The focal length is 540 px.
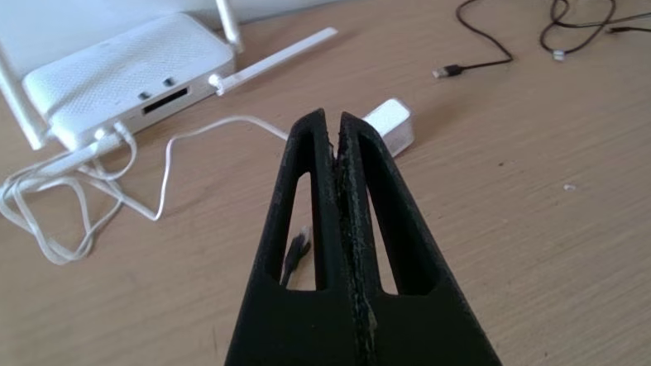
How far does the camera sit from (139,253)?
1.516 ft

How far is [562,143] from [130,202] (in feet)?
1.441

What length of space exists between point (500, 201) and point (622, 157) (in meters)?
0.152

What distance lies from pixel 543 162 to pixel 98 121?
448 millimetres

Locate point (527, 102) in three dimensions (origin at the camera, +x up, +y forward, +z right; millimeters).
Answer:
(90, 616, 224)

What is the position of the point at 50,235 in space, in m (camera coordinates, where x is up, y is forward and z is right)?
(-0.047, 0.468, -0.246)

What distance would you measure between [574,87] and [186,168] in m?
0.449

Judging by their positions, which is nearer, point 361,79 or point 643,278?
point 643,278

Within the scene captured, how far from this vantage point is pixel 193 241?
473 mm

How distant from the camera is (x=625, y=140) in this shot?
1.923 feet

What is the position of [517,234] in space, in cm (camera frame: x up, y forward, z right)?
(-4.5, 49.7, 17.0)

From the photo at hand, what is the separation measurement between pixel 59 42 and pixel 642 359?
25.27 inches

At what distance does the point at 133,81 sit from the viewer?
0.559m

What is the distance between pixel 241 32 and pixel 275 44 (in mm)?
49

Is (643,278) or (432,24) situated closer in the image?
(643,278)

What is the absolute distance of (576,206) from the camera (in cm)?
52.3

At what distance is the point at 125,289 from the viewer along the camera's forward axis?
0.439 meters

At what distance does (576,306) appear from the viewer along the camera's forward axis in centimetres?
45.4

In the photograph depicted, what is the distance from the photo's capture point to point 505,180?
54.0 cm

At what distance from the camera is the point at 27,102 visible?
501mm
